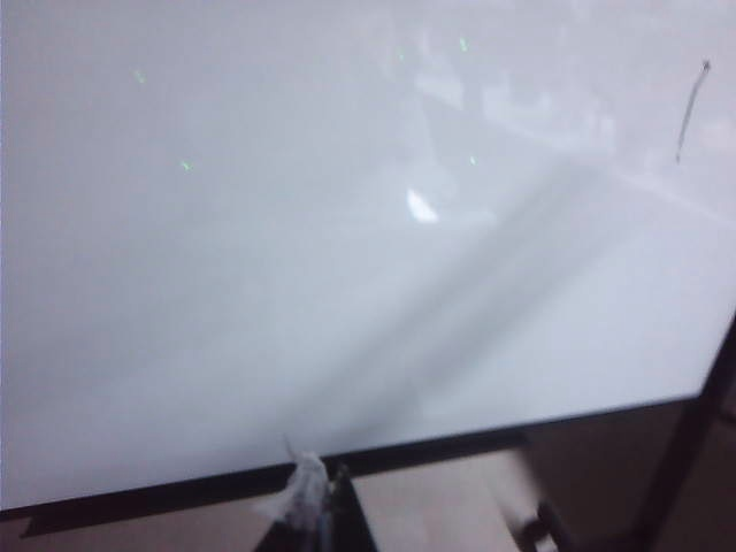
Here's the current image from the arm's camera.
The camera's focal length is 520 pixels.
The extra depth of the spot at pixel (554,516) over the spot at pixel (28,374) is 31.2 inches.
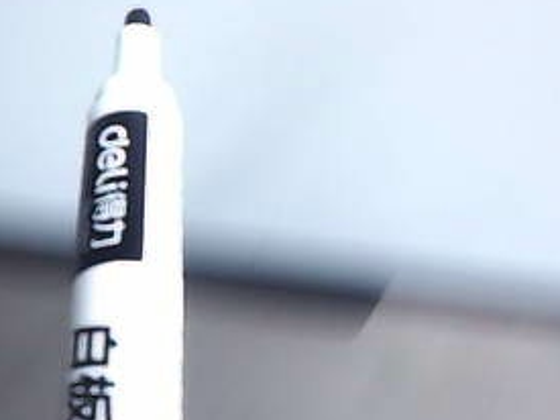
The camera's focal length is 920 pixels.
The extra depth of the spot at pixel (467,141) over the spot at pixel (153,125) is 12.9 inches.
